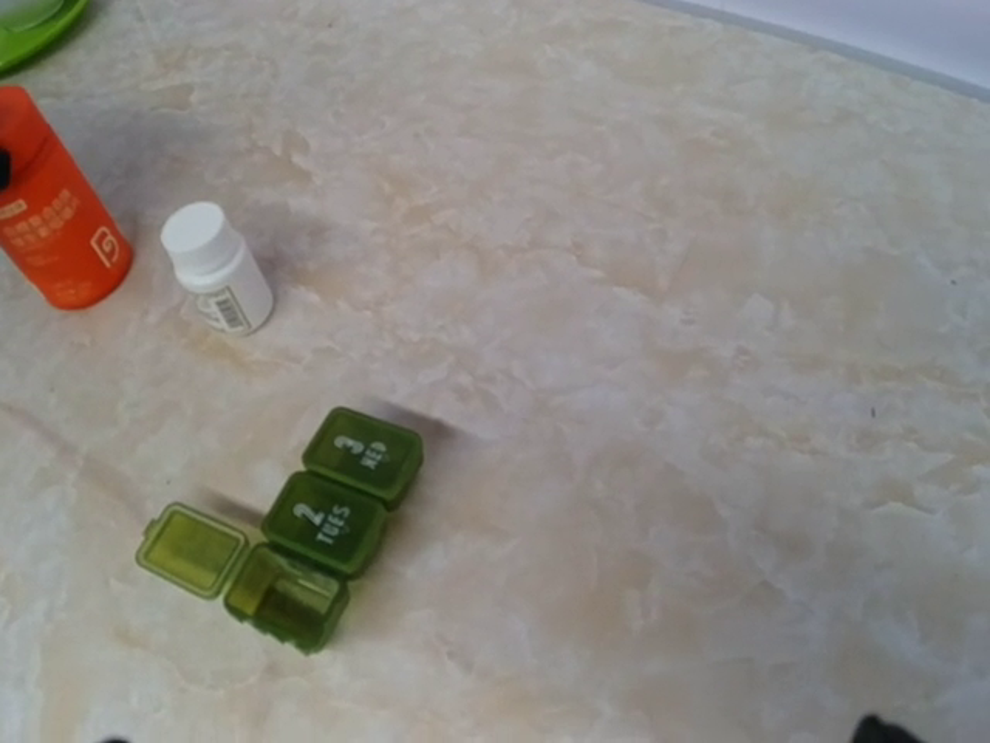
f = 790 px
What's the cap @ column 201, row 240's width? Looks like 1.1 inches.
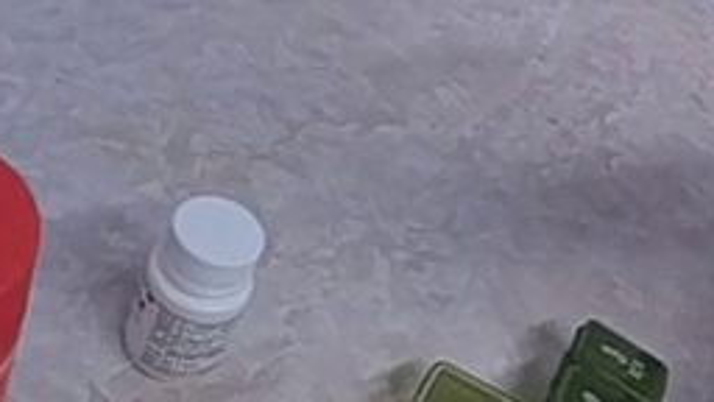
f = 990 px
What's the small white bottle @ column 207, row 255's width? Looks like 1.2 inches.
